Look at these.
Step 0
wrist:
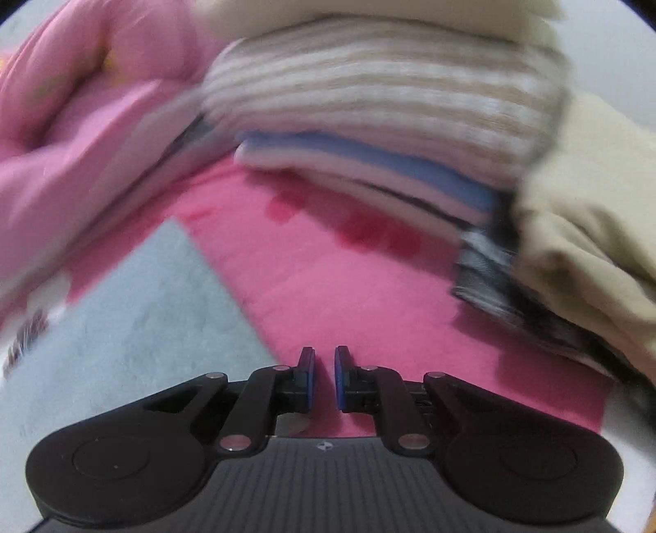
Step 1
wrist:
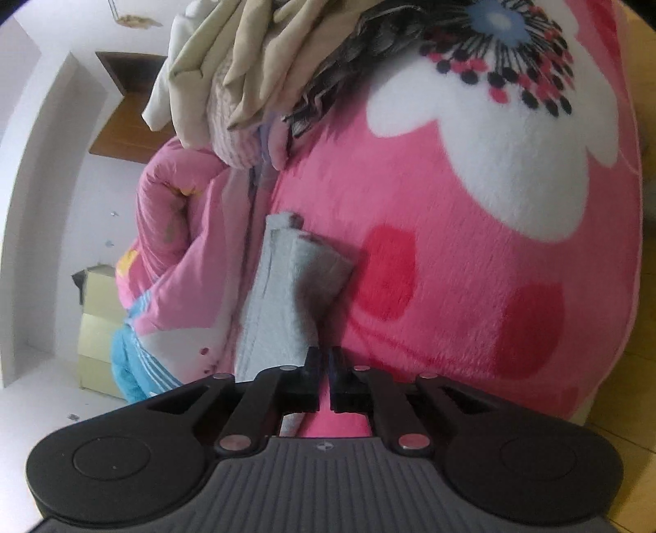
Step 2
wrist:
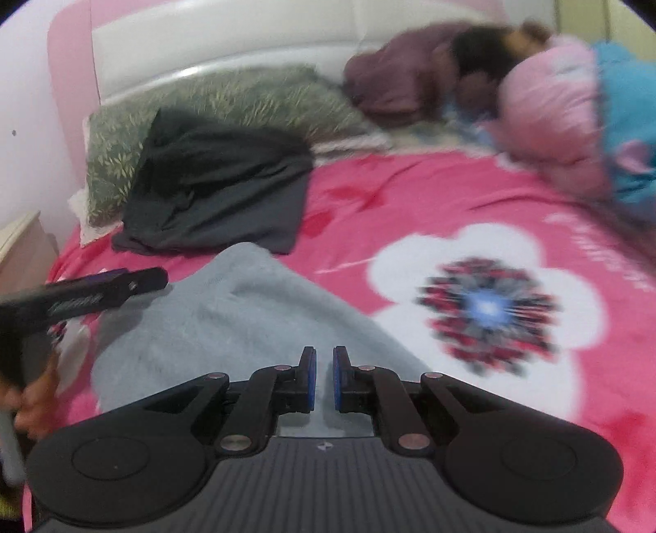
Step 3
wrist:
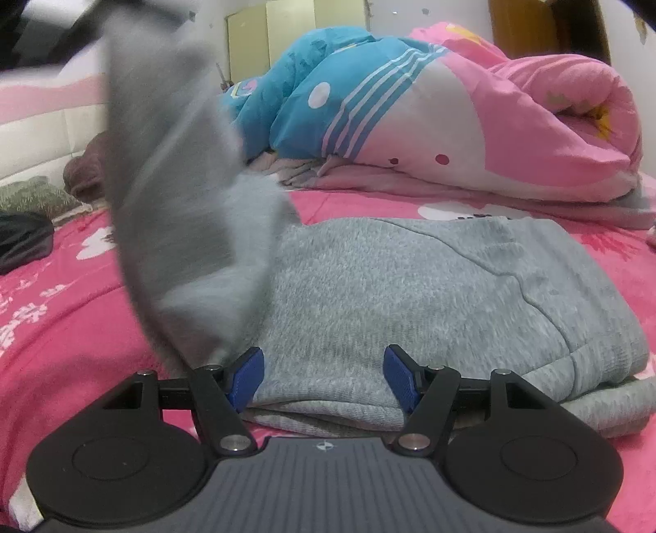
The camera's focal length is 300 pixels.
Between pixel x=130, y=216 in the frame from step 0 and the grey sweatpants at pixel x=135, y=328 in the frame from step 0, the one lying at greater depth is pixel x=130, y=216 in the frame from step 0.
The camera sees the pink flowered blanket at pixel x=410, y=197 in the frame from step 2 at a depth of 38.2 cm.
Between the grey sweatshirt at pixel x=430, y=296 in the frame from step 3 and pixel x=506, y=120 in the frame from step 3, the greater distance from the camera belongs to pixel x=506, y=120 in the frame from step 3.
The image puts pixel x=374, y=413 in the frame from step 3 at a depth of 12.5 cm.
